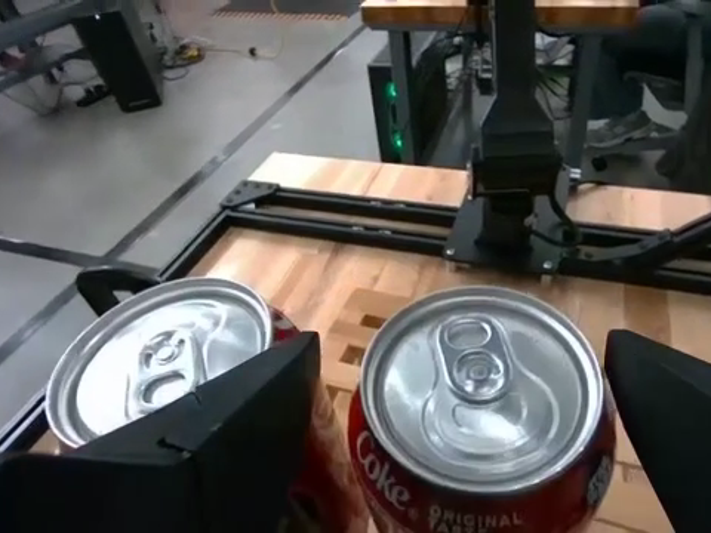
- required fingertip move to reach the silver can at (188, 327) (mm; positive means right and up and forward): (-69, 1, 11)
